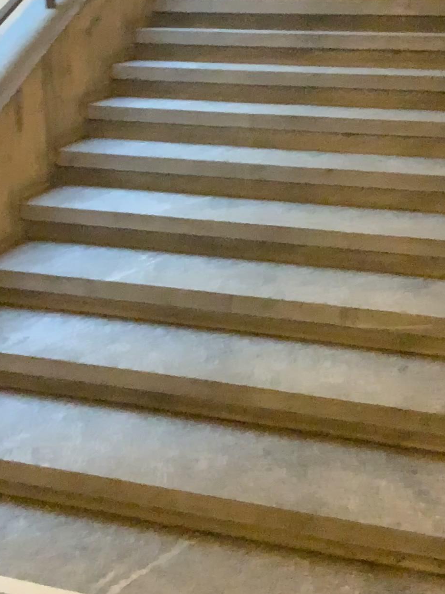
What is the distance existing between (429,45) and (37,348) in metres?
2.46

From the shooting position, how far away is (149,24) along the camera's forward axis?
3987 mm

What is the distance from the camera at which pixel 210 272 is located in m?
2.71

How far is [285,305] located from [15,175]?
47.0 inches

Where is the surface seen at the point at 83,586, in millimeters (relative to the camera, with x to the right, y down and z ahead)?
(-333, 693, 1905)

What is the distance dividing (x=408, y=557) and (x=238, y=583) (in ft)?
1.42

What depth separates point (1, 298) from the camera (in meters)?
2.78

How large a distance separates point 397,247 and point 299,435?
2.64 feet

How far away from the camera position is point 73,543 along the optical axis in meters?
2.05

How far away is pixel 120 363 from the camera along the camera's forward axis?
94.6 inches

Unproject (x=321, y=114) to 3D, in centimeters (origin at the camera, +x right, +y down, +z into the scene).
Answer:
(44, -81, 336)

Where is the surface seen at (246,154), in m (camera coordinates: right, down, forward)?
(0.10, -0.60, 3.20)

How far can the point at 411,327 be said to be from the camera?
8.00ft

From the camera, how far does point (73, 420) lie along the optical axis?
7.68 feet

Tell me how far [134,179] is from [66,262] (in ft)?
1.77

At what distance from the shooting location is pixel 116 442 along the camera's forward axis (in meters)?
2.23

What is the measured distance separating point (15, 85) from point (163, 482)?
1652mm

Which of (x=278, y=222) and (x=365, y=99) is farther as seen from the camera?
(x=365, y=99)

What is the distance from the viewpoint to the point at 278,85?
3507 millimetres
